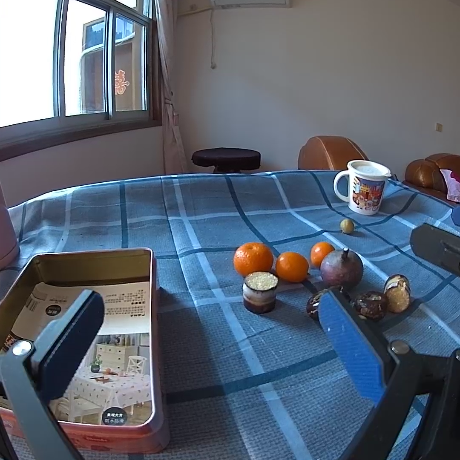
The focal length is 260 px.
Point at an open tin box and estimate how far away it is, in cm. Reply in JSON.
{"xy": [119, 324], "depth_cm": 22.7}
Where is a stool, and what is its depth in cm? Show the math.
Pixel: (226, 159)
Edge pixels: (191, 160), (260, 160)
Size in the image = 260 - 191 = 69 px
True size ≈ 58.8 cm
Depth = focal length * true size / size in the image = 260 * 58.8 / 69 = 221.6 cm
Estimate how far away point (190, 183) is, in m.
0.497
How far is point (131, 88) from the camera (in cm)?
203.9
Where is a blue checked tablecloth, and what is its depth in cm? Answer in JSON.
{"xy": [218, 216], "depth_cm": 45.6}
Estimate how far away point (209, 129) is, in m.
2.576
